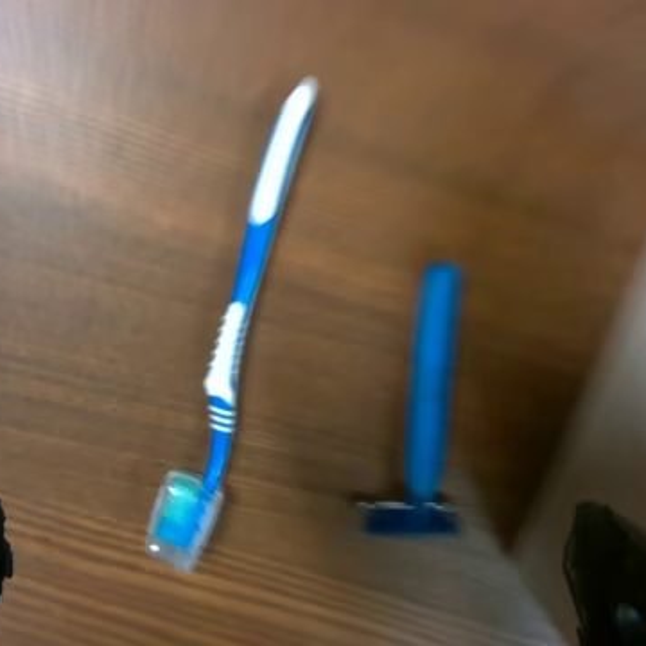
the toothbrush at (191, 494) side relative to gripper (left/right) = Left.
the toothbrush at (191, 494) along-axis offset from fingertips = 10.2cm.
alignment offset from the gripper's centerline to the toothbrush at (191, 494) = Left 3.7cm and down 8.5cm.
